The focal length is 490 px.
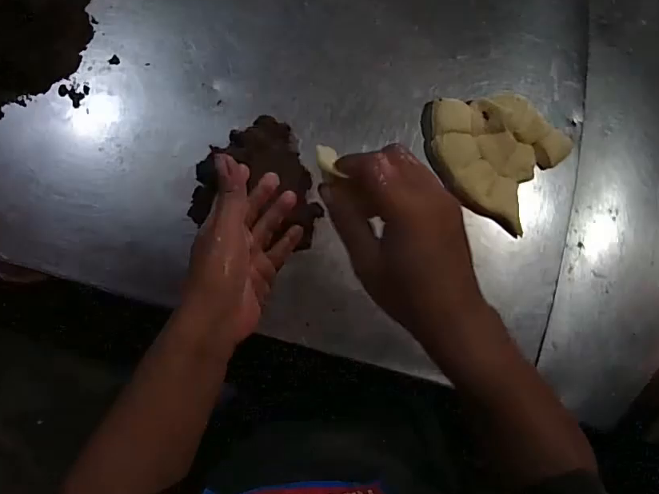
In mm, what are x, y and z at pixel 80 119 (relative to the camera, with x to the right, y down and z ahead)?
(-309, -175, 559)

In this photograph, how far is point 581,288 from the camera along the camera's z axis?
2.081ft

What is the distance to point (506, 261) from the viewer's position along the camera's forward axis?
0.614 m

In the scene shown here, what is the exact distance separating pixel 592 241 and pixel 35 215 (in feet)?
2.473

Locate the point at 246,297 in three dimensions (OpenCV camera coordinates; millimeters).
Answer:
(-63, 38, 368)

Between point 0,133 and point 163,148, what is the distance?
24.3cm

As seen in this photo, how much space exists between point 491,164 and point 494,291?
162mm

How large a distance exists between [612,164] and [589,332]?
0.255m

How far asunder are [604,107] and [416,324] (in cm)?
59.9

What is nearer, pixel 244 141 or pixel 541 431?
pixel 541 431

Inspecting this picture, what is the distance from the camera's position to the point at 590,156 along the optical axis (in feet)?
2.133

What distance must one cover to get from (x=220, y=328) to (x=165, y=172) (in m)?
0.284

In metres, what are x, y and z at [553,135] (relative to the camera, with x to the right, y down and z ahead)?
(0.317, -0.164, 0.631)

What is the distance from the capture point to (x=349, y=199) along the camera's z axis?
0.313m

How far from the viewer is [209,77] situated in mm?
603

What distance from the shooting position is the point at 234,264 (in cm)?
35.6

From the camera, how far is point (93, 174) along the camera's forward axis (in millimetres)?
551

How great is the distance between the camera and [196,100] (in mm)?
594

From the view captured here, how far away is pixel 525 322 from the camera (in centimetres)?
62.2
